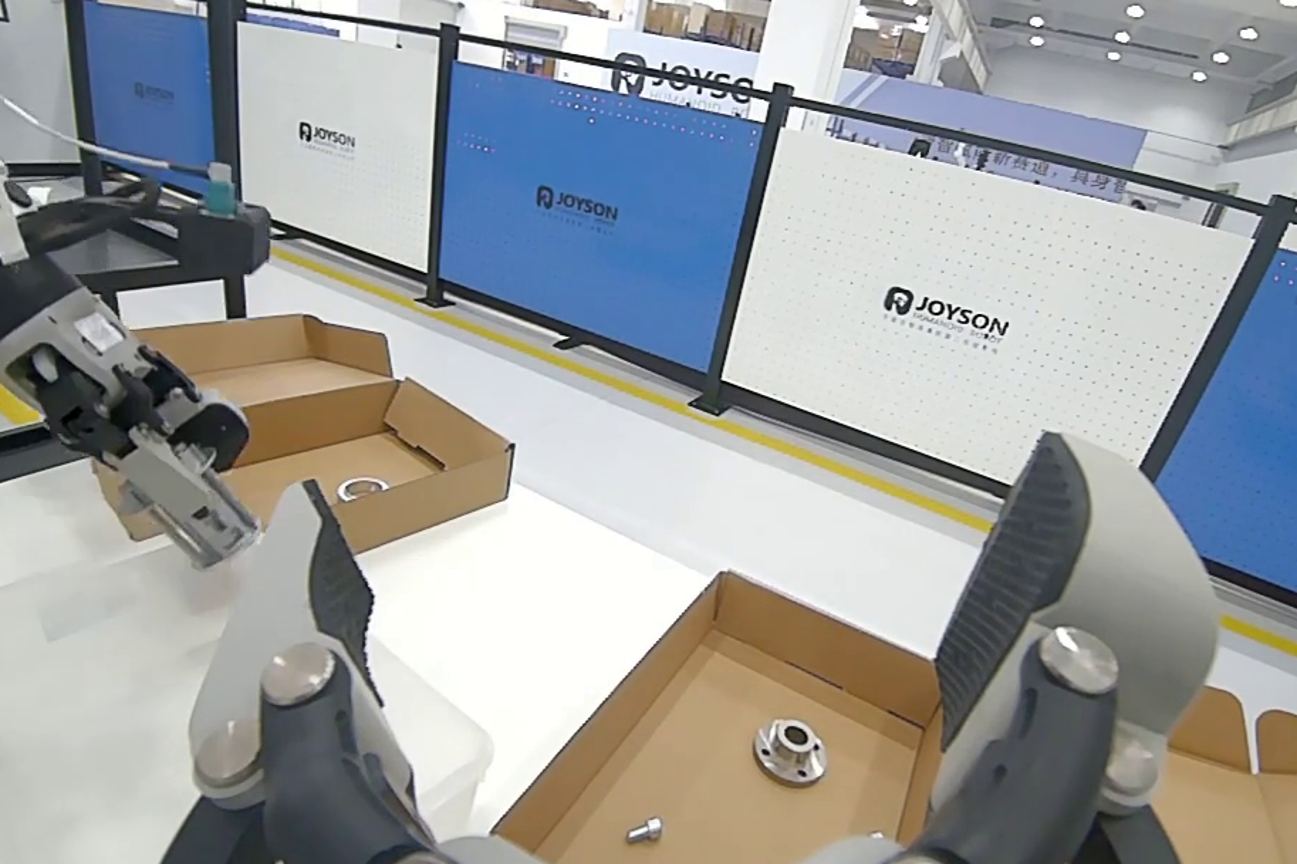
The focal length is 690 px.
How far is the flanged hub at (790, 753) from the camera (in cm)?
48.6
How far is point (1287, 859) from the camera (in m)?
0.37
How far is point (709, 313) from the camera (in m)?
1.69
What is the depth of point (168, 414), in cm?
37.9
